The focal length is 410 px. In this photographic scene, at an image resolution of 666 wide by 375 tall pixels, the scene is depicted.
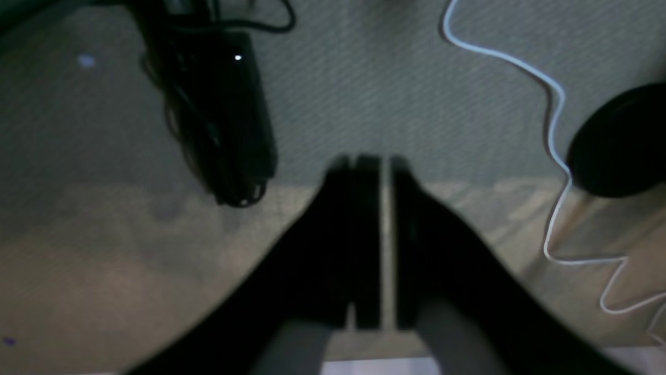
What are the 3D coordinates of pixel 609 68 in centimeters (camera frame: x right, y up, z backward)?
(18.6, 8.0, -26.0)

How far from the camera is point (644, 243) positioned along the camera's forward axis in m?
0.349

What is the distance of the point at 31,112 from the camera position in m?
0.281

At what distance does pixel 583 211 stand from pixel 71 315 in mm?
463

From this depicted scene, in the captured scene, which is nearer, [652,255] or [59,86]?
[59,86]

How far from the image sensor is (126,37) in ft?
0.835

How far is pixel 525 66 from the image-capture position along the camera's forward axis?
26.0 cm

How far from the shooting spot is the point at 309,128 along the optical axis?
0.948ft

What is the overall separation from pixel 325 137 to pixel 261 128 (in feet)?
0.138

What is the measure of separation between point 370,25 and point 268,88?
0.075 meters

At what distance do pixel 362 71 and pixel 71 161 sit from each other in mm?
205

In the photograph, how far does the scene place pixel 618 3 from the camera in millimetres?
237

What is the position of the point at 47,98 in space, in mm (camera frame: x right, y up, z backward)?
(-171, 53, -276)

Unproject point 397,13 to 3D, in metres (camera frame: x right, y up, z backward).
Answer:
(0.039, 0.101, -0.245)

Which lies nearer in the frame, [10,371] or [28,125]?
[28,125]

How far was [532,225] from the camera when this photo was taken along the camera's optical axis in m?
0.336

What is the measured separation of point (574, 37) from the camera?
25.0cm

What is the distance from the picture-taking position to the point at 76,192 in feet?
1.039

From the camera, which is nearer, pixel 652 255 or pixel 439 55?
pixel 439 55

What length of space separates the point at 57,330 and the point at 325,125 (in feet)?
1.084

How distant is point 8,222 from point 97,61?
0.521 feet
